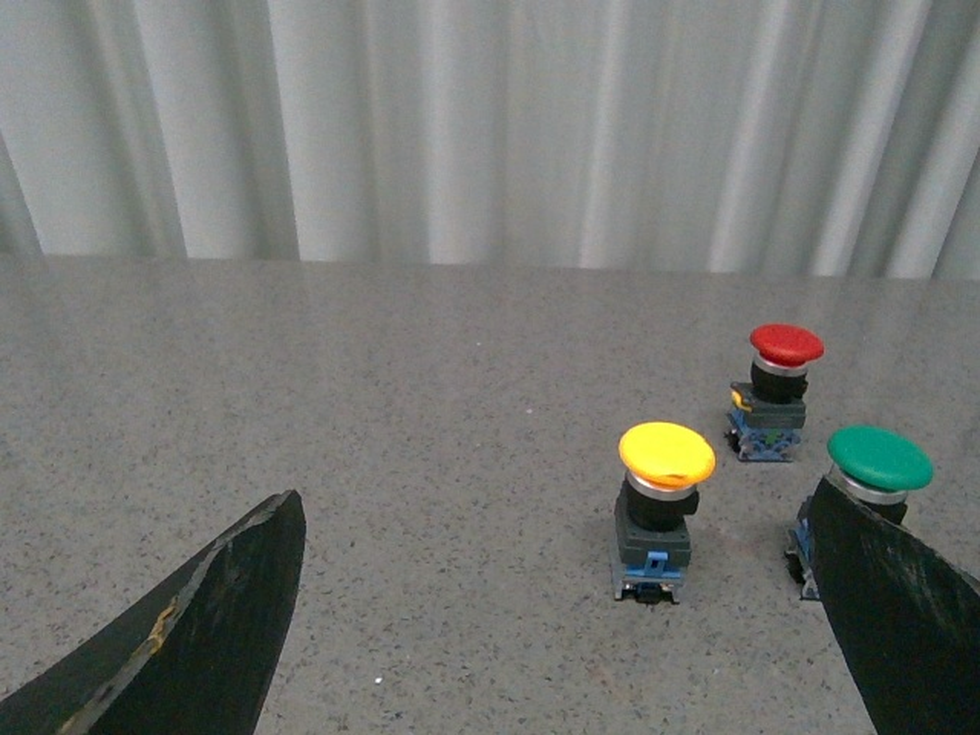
- If you stuck a marker halfway between the green button @ [879, 458] and the yellow button @ [668, 455], which side of the marker would the green button @ [879, 458] be on, left or right?
= right
- From the camera's viewpoint, on which side of the yellow button @ [668, 455] is the green button @ [879, 458] located: left or right?
= right
